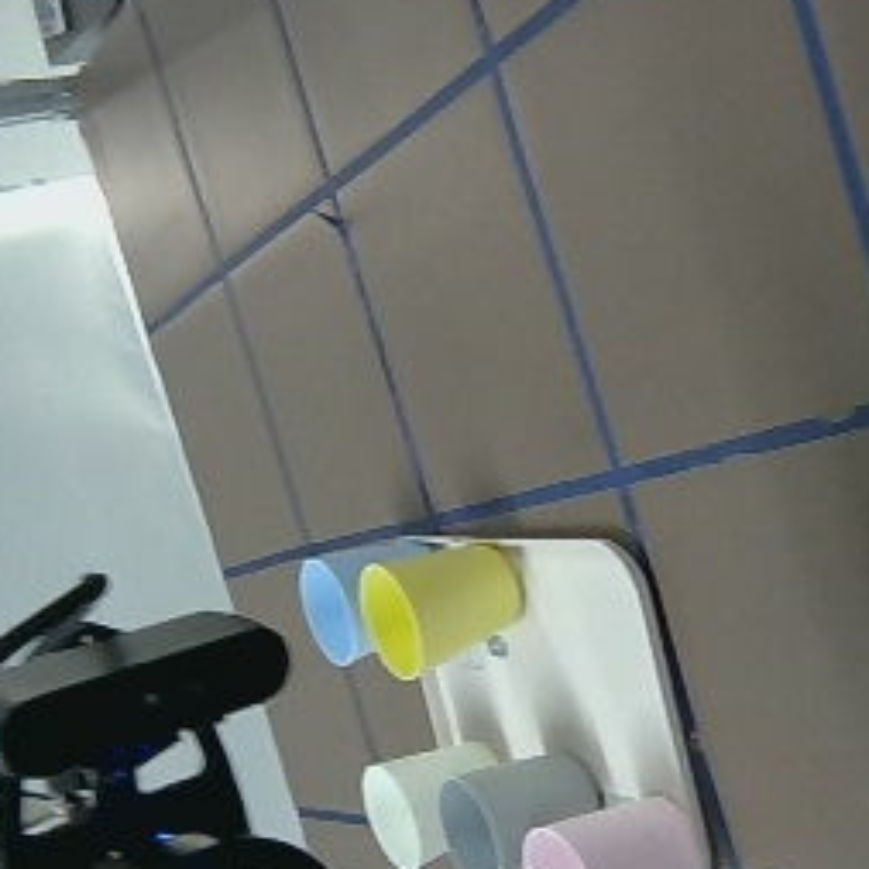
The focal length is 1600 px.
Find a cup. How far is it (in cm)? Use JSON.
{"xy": [431, 606], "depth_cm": 99.5}
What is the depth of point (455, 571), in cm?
100.5
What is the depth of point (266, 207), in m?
1.192
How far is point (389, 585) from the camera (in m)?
1.005
